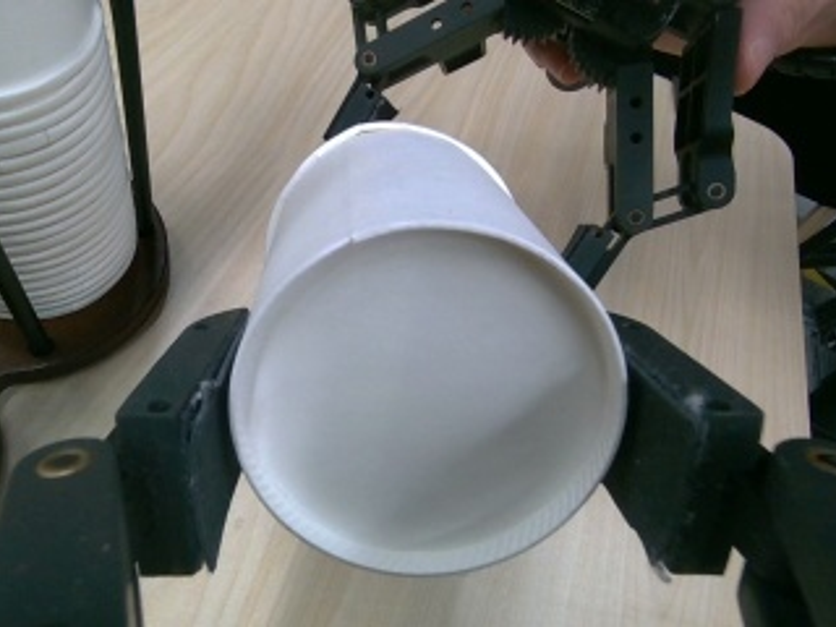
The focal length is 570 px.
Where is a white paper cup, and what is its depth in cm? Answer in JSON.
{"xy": [429, 377], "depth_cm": 7.7}
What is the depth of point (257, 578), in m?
0.195
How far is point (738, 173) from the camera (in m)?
0.393
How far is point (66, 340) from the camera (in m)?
0.212
